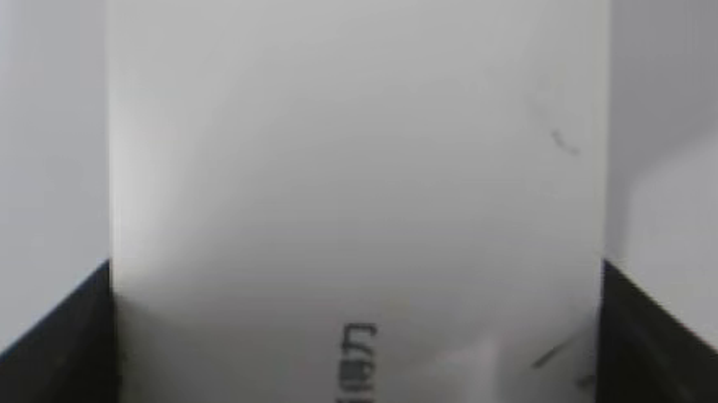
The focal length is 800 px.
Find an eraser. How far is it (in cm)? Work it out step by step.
Position in the image: (358, 199)
Edge pixels: (111, 212), (604, 212)
Apparent span = 604 - 111 = 493 px
Real span ≈ 6.1 cm
Distance from the camera = focal length · real span / apparent span = 800 · 6.1 / 493 = 9.9 cm
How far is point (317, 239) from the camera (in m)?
0.098
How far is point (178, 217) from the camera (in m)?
0.099
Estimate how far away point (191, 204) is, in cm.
9.8
